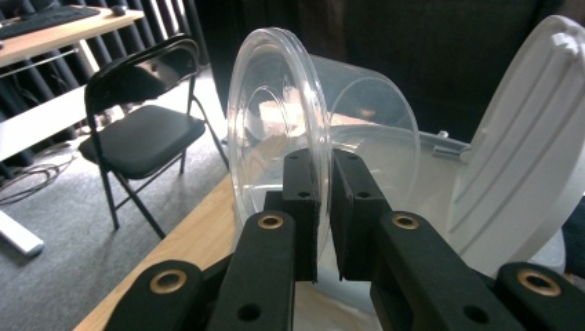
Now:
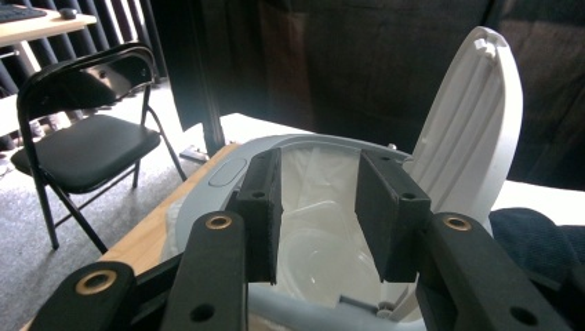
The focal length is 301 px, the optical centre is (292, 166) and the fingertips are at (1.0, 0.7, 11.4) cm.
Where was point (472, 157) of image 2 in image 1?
[549, 154]
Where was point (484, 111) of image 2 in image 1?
[564, 106]
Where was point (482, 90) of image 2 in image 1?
[559, 84]
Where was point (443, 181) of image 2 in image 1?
[512, 174]
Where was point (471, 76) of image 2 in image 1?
[543, 68]
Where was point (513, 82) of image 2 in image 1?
out of view
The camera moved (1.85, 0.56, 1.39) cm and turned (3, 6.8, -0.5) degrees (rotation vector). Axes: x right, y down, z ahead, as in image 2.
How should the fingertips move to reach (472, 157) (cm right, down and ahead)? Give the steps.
Match in image 1: (549, 154)
Lens distortion: small
Corrected for the turn = (549, 154) rotated by (-3, -6.8, 0.5) degrees = (493, 172)
Parallax in x = 493 - 472 = 21 px
Pixels from centre = 493 - 292 = 201 px
Depth = (focal length × move right - pixels from centre × move ahead) / parallax = (301 × 1.85 - 201 × 1.39) / 21 = (556.85 - 279.39) / 21 = 277.46 / 21 = 13.2 cm
Right of the camera = (x - centre x) × depth / focal length = (472 - 292) × 13.2 / 301 = 7.9 cm
Down from the camera = (y - centre y) × depth / focal length = (157 - 166) × 13.2 / 301 = -0.4 cm
Offset = (right, down, depth) - fingertips = (7.9, -0.4, 13.2) - (1.0, 0.7, 11.4) = (6.9, -1.1, 1.8) cm
Is that point where the fingertips would close? no
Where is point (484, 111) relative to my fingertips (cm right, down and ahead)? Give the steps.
Match in image 1: (564, 106)
Lens distortion: small
Corrected for the turn = (564, 106) rotated by (-3, -6.8, 0.5) degrees = (504, 129)
Parallax in x = 504 - 484 = 20 px
Pixels from centre = 504 - 292 = 212 px
Depth = (focal length × move right - pixels from centre × move ahead) / parallax = (301 × 1.85 - 212 × 1.39) / 20 = (556.85 - 294.68) / 20 = 262.17 / 20 = 13.1 cm
Right of the camera = (x - centre x) × depth / focal length = (484 - 292) × 13.1 / 301 = 8.4 cm
Down from the camera = (y - centre y) × depth / focal length = (111 - 166) × 13.1 / 301 = -2.4 cm
Offset = (right, down, depth) - fingertips = (8.4, -2.4, 13.1) - (1.0, 0.7, 11.4) = (7.4, -3.1, 1.7) cm
Is that point where the fingertips would close? no
